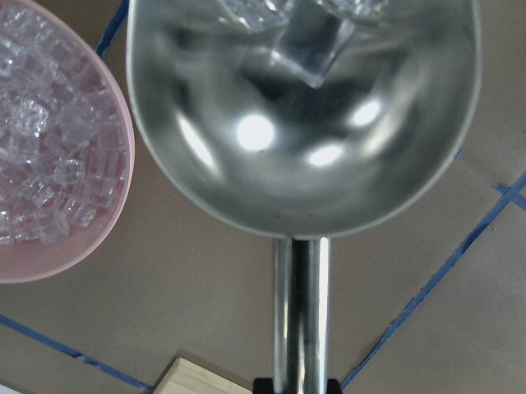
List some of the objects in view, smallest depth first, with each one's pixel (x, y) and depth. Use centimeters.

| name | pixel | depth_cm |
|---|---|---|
| clear plastic cube | [314, 38] | 14.3 |
| clear plastic cube | [88, 80] | 26.9 |
| clear plastic cube | [30, 116] | 27.6 |
| clear plastic cube | [101, 105] | 27.7 |
| clear plastic cube | [21, 148] | 27.9 |
| clear plastic cube | [110, 136] | 28.1 |
| clear plastic cube | [76, 130] | 28.2 |
| pink bowl | [33, 260] | 29.1 |
| clear plastic cube | [70, 171] | 29.5 |
| clear plastic cube | [97, 190] | 29.7 |
| clear plastic cube | [85, 214] | 29.8 |
| clear plastic cube | [39, 193] | 29.8 |
| clear plastic cube | [53, 225] | 29.8 |
| clear plastic cube | [6, 237] | 30.1 |
| clear plastic cube | [25, 226] | 30.2 |

